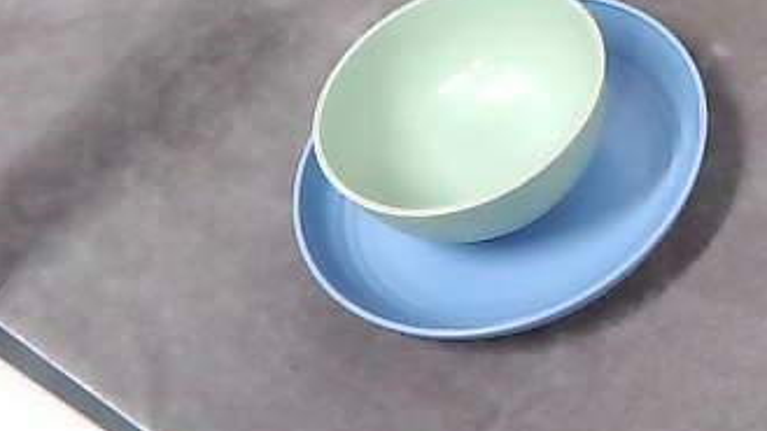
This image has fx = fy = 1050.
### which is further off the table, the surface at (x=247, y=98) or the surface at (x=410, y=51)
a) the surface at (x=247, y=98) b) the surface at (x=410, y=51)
b

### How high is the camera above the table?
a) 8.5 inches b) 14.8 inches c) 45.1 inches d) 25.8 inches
b

